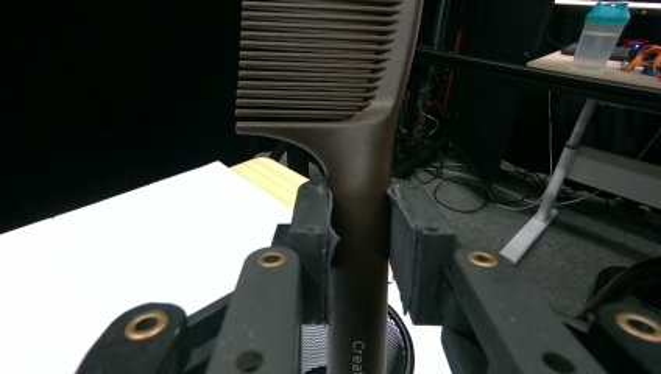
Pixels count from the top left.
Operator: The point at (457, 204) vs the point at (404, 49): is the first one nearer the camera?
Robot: No.
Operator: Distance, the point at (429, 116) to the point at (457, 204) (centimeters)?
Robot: Roughly 54 cm.
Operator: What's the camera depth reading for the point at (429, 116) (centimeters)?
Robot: Roughly 186 cm.
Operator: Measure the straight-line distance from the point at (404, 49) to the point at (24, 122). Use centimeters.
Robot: Roughly 70 cm.
